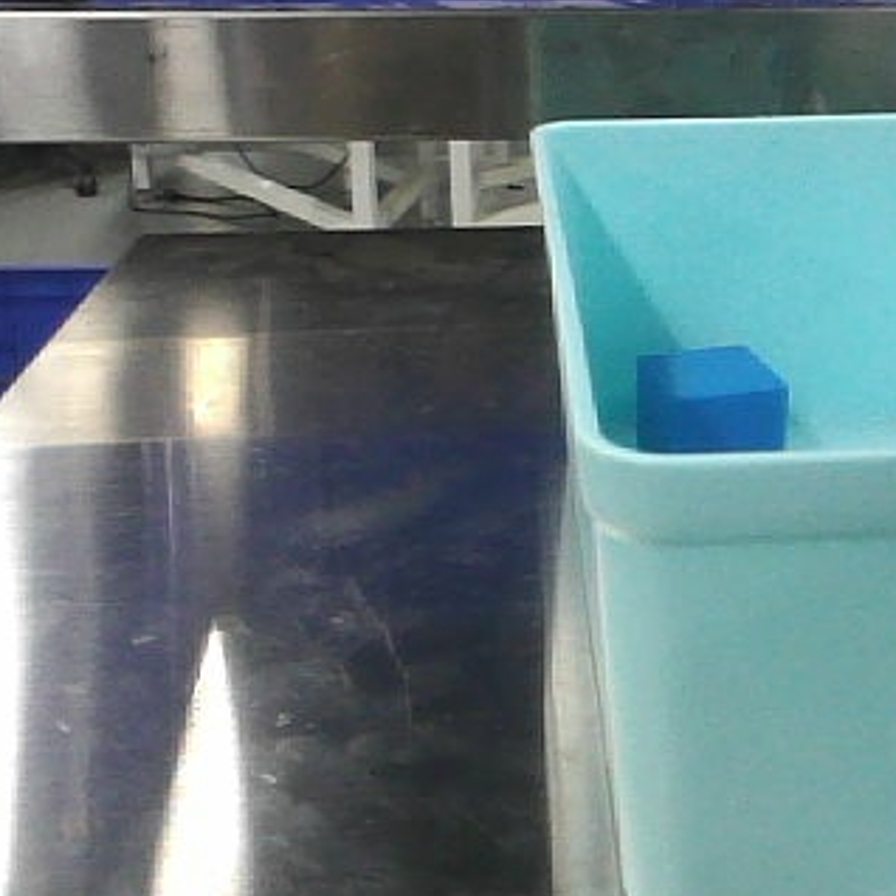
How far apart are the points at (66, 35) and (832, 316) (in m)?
0.395
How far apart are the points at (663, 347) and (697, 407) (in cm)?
6.1
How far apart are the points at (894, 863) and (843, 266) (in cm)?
23.3
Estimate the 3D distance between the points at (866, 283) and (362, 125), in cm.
30.1
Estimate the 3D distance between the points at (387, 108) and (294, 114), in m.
0.043
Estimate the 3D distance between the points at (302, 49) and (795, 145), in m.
0.298
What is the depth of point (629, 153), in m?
0.425
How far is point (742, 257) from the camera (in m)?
0.437
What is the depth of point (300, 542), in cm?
38.9
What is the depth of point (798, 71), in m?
0.648
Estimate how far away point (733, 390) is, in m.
0.393
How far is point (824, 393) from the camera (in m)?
0.453
